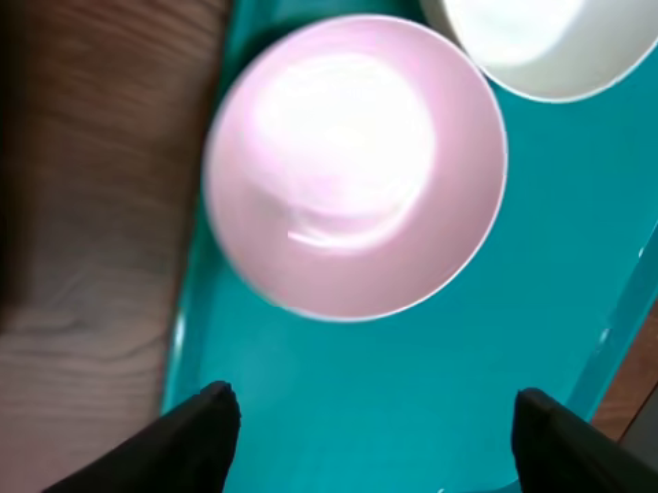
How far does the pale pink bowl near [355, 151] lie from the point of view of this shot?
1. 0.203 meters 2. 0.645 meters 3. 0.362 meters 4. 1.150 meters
1
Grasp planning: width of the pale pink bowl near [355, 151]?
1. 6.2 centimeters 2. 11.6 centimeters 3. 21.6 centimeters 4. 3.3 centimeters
2
